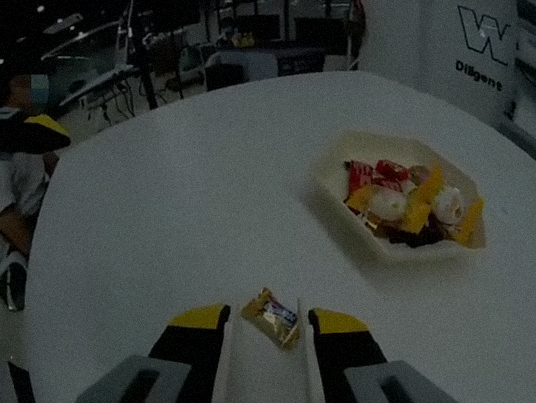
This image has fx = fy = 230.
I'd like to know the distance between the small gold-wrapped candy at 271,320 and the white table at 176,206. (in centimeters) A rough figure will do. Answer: 16 centimeters
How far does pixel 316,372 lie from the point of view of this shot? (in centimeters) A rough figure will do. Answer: 6 centimeters
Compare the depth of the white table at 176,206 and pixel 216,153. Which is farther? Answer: Pixel 216,153
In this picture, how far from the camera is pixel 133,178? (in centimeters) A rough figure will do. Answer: 28 centimeters
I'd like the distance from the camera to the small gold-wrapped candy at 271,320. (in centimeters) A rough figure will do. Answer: 14 centimeters
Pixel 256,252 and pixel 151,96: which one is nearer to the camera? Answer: Pixel 256,252
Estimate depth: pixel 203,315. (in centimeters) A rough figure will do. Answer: 9 centimeters
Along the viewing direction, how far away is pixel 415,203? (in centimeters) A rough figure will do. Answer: 17 centimeters
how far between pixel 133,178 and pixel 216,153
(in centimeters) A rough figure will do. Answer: 13 centimeters
